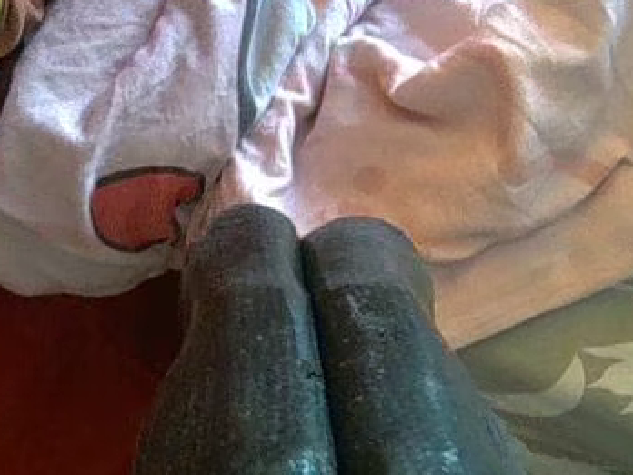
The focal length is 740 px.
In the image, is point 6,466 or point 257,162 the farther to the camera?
point 6,466

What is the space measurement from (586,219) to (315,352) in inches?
11.26

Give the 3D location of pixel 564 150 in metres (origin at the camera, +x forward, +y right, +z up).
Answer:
(0.312, 0.101, 0.036)

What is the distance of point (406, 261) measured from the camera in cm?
8.3

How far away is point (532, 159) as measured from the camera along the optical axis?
308 millimetres

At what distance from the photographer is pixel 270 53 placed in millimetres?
339

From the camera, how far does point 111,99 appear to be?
0.314 meters

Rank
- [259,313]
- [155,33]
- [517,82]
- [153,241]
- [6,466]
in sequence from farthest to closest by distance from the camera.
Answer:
[6,466]
[153,241]
[155,33]
[517,82]
[259,313]

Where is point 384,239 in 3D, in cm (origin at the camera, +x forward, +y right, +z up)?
(8.6, 0.8, 0.0)

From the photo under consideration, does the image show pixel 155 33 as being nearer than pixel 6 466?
Yes

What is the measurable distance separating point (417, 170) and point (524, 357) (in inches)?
4.12

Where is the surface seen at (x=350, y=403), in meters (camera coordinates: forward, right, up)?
(0.062, 0.003, -0.014)

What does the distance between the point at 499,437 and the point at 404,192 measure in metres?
0.264

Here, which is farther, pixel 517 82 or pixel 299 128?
pixel 299 128

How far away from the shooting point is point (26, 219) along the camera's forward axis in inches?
12.58

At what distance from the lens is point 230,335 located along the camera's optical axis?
6.5cm

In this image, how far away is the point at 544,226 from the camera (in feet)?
1.084

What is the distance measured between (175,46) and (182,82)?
1.7cm

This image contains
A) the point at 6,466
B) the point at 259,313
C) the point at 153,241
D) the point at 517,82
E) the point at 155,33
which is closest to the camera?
the point at 259,313

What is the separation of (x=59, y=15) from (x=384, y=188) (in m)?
0.164

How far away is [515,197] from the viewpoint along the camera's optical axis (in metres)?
0.315

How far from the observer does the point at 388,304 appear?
71mm
